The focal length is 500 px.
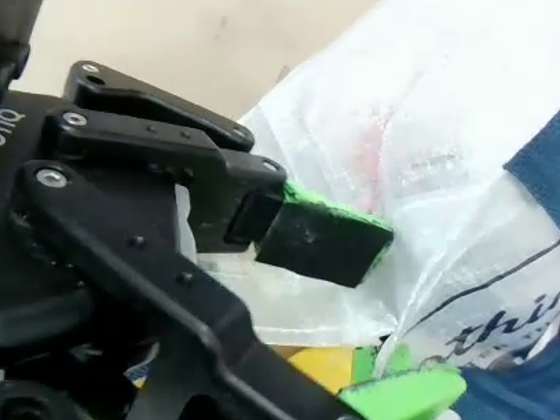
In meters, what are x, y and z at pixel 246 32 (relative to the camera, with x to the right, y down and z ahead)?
(-0.023, -0.127, 0.343)

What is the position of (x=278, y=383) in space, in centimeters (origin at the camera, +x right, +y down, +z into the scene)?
(0.0, 2.5, 6.9)

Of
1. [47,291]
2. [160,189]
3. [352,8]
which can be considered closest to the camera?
[47,291]

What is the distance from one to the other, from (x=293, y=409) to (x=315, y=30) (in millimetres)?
308

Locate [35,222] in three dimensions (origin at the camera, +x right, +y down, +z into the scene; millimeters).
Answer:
(-39, 1, 74)

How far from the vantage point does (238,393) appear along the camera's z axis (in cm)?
6.6

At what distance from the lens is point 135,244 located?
0.07 m

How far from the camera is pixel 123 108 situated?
122 millimetres

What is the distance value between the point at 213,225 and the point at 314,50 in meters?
0.24

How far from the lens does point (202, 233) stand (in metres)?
0.12

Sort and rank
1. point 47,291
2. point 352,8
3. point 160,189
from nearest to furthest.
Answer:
point 47,291 → point 160,189 → point 352,8

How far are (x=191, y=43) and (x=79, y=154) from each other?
0.918ft

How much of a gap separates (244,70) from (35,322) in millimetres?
295

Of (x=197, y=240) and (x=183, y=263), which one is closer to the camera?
(x=183, y=263)

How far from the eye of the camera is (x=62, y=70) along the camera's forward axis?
36.6 centimetres

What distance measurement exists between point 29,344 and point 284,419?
0.04m

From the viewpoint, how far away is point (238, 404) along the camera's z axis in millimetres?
66

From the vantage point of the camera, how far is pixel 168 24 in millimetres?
356

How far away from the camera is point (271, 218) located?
0.420 feet

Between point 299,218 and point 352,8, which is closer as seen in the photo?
point 299,218

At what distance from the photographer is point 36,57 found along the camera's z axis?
0.37m

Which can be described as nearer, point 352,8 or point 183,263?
point 183,263
